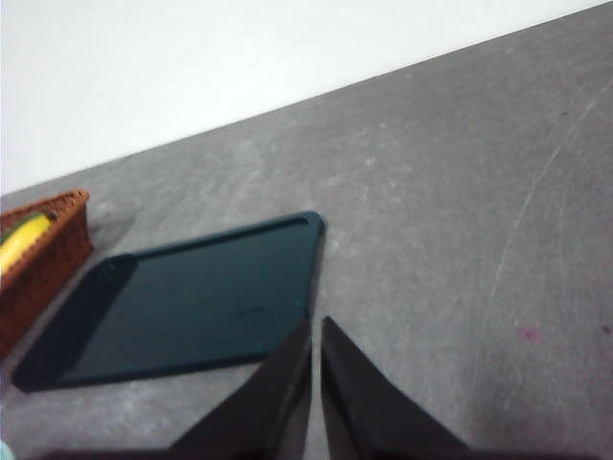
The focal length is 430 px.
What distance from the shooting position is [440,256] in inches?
12.20

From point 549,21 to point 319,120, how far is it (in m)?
0.349

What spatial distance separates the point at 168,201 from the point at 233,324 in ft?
0.983

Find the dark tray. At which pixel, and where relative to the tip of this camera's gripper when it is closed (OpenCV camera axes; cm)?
(192, 303), offset (-10.4, 3.3, 24.3)

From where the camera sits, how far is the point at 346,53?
65.8 cm

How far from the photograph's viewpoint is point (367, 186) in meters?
0.424

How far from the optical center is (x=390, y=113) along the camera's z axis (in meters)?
0.547

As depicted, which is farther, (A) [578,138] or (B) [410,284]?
(A) [578,138]

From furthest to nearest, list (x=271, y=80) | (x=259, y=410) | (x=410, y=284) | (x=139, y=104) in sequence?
1. (x=139, y=104)
2. (x=271, y=80)
3. (x=410, y=284)
4. (x=259, y=410)

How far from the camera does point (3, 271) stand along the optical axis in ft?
1.422

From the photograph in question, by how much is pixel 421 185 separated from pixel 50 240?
38.0cm

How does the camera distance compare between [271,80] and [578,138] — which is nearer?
[578,138]

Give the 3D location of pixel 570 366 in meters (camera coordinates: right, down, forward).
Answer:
(0.127, 0.068, 0.215)

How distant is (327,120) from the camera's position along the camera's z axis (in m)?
0.606

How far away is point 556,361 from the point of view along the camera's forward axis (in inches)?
8.63

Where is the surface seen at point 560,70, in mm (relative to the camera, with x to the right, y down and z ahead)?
(271, -174, 477)

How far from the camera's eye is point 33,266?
1.422 ft

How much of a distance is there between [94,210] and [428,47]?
0.550 meters
